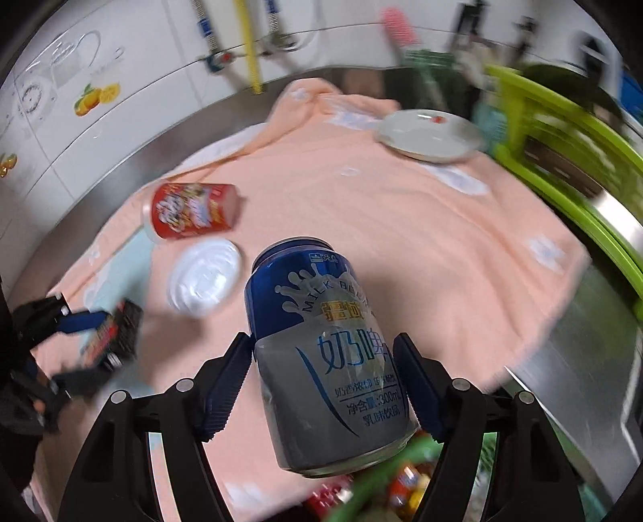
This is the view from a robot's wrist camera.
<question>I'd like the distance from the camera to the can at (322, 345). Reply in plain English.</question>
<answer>The camera is 9.0cm from the can at (322, 345).</answer>
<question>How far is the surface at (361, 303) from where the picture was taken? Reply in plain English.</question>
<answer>Maybe 10.8cm.</answer>
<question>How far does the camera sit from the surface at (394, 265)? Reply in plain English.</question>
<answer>Estimated at 22.5cm.</answer>
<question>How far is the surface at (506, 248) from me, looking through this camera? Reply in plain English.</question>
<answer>Approximately 19.9cm.</answer>
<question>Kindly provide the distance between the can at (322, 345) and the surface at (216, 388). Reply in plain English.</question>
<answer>My estimate is 4.2cm.</answer>
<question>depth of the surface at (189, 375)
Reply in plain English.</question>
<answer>That's 19.4cm.</answer>
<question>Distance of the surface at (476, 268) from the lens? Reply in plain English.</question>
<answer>Depth: 20.2cm.</answer>
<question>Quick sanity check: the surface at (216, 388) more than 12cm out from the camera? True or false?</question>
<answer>False.</answer>
